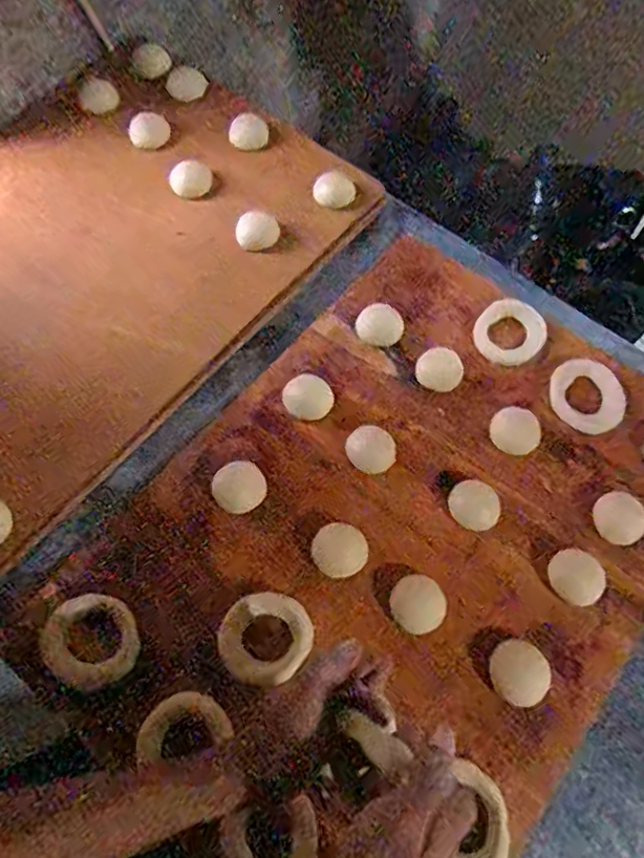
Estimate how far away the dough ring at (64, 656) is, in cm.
48.4
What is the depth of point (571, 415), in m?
0.594
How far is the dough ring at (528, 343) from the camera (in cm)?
62.8
